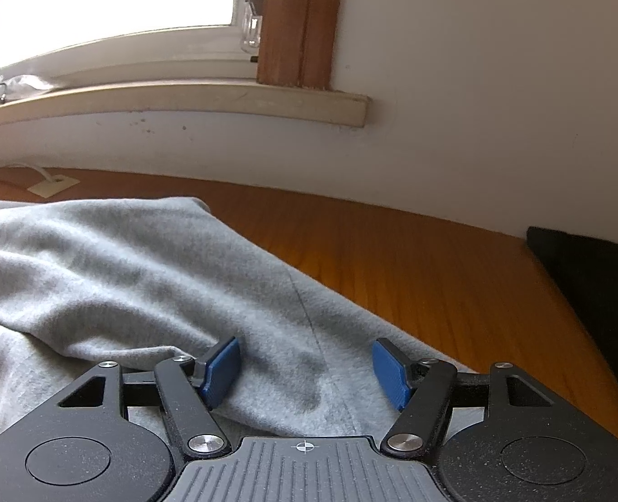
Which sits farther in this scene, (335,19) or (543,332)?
(335,19)

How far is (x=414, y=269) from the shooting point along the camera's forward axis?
0.884ft

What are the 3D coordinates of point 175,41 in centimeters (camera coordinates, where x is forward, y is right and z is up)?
(38.6, -18.6, 29.8)

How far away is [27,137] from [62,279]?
1.401 ft

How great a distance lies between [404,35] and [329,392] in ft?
1.03

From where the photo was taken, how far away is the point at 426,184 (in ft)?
1.14

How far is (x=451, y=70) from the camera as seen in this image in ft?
0.93

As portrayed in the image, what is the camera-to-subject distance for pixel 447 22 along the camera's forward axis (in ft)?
0.84

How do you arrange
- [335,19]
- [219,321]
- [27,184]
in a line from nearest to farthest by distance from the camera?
[219,321], [335,19], [27,184]

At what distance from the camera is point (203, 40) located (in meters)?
0.38

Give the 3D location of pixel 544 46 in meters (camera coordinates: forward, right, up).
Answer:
(0.245, 0.251, 0.221)

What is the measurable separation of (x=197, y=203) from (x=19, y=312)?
0.443 ft

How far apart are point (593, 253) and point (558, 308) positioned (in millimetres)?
146

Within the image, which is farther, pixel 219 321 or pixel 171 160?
pixel 171 160

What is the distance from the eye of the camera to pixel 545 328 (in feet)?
0.72

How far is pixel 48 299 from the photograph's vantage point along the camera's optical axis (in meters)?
0.13

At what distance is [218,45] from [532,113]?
39.8cm

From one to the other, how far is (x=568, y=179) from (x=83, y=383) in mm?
461

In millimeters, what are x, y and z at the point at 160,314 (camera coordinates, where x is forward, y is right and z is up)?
(137, -65, -28)

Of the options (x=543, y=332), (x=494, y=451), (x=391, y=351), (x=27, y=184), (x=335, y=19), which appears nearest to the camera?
(x=494, y=451)

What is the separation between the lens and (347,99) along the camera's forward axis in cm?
28.7

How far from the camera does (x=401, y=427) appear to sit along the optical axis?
61 millimetres

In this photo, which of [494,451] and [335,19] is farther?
[335,19]
